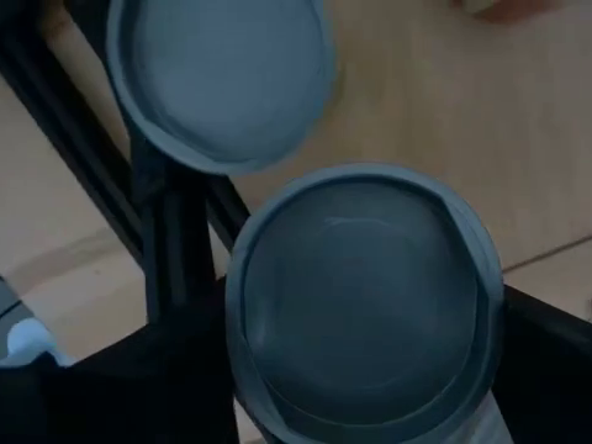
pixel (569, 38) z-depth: 7.0 in
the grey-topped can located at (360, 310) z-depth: 3.7 in
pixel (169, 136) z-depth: 4.3 in
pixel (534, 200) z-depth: 8.2 in
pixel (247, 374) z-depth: 3.4 in
